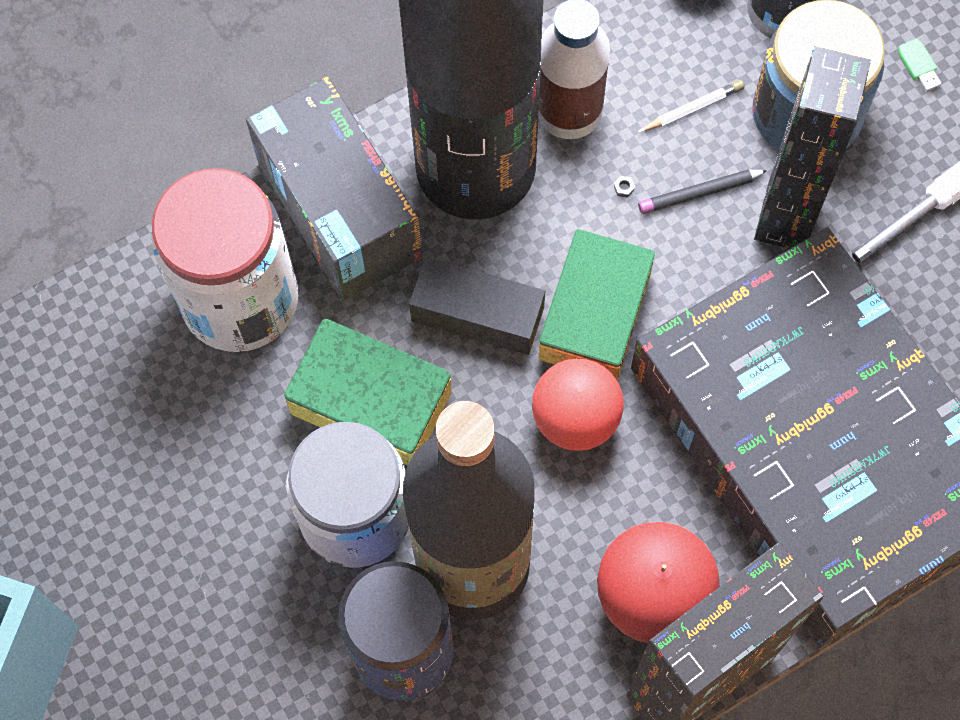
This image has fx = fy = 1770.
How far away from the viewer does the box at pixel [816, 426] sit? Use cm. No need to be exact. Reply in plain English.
It's about 116 centimetres away.

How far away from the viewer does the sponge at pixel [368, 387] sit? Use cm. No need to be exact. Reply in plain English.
It's about 119 centimetres away.

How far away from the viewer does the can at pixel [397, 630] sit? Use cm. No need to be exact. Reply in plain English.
It's about 105 centimetres away.

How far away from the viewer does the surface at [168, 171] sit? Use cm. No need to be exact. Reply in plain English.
It's about 202 centimetres away.

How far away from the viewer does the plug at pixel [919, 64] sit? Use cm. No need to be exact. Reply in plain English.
It's about 131 centimetres away.

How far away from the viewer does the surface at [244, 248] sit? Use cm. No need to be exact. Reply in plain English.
It's about 113 centimetres away.

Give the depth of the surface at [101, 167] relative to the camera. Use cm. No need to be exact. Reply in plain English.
Estimated at 202 centimetres.

